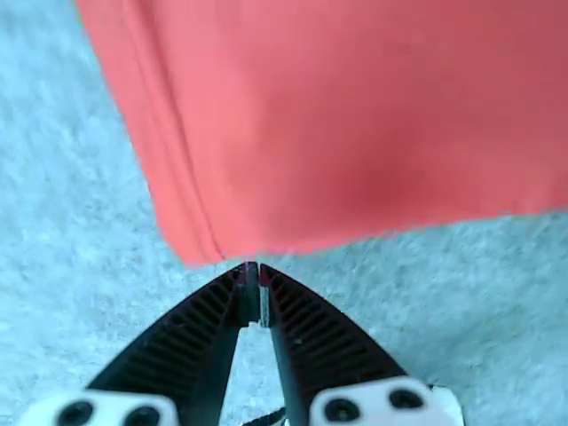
need distance point (220,345) to point (412,130)
Give it in centimetres. 10.1 centimeters
Compare the depth of point (158,383) and the red shirt near (354,115). Which is farther? the red shirt near (354,115)
Measure how far point (319,134) and the red shirt near (354,115) are from each other. Give it in centimetres. 1.4 centimeters
How far off is point (158,383) from point (52,292) in centimetres? 12.2 centimeters
What is the distance between point (345,96) and point (123,373), measured point to point in centimetres? 10.8 centimeters
Along the viewing direction, how far away is point (52,292) in centimetres? 17.8 centimeters
